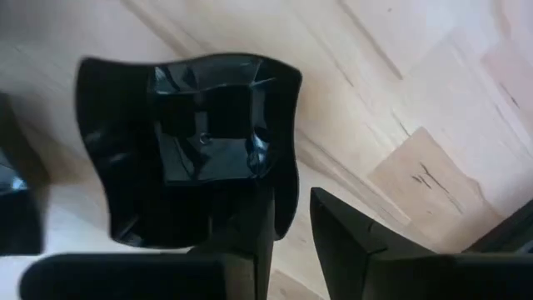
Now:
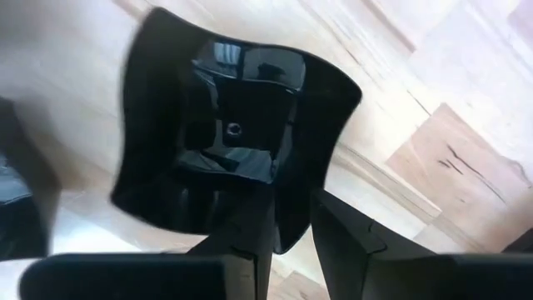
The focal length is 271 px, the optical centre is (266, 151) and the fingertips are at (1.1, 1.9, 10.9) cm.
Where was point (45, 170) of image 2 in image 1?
[37, 165]
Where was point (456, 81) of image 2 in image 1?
[435, 109]
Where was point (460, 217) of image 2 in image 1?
[425, 226]
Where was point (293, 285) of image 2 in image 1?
[274, 283]
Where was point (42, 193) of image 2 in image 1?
[34, 188]
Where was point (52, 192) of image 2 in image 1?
[43, 187]
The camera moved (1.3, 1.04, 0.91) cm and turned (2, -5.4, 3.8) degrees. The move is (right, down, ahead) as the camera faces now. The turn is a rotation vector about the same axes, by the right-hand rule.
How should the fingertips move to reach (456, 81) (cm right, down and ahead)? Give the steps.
Match in image 1: (435, 109)
Lens distortion: small
Corrected for the turn = (435, 109) rotated by (-2, 5.4, -3.8) degrees = (469, 104)
Shift in y = 104 − 81 = 23 px
Pixels from centre = 104 − 151 = -47 px
Depth = (focal length × move down − pixels from centre × move ahead) / shift = (271 × 1.04 − (-47) × 0.91) / 23 = (281.84 − (-42.77)) / 23 = 324.61 / 23 = 14.1 cm
Right of the camera = (x − centre x) × depth / focal length = (456 − 266) × 14.1 / 271 = 9.9 cm
Down from the camera = (y − centre y) × depth / focal length = (81 − 151) × 14.1 / 271 = -3.6 cm
From the fingertips = (right, down, depth) − fingertips = (9.9, -3.6, 14.1) − (1.1, 1.9, 10.9) = (8.8, -5.5, 3.2) cm
Would the fingertips close on that exact spot? no
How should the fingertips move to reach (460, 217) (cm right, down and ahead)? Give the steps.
Match in image 1: (425, 226)
Lens distortion: small
Corrected for the turn = (425, 226) rotated by (-2, 5.4, -3.8) degrees = (469, 229)
Shift in y = 229 − 217 = 12 px
Pixels from centre = 229 − 151 = 78 px
Depth = (focal length × move down − pixels from centre × move ahead) / shift = (271 × 1.04 − 78 × 0.91) / 12 = (281.84 − 70.98) / 12 = 210.86 / 12 = 17.6 cm
Right of the camera = (x − centre x) × depth / focal length = (460 − 266) × 17.6 / 271 = 12.6 cm
Down from the camera = (y − centre y) × depth / focal length = (217 − 151) × 17.6 / 271 = 4.3 cm
From the fingertips = (right, down, depth) − fingertips = (12.6, 4.3, 17.6) − (1.1, 1.9, 10.9) = (11.5, 2.4, 6.7) cm
Would the fingertips close on that exact spot? no
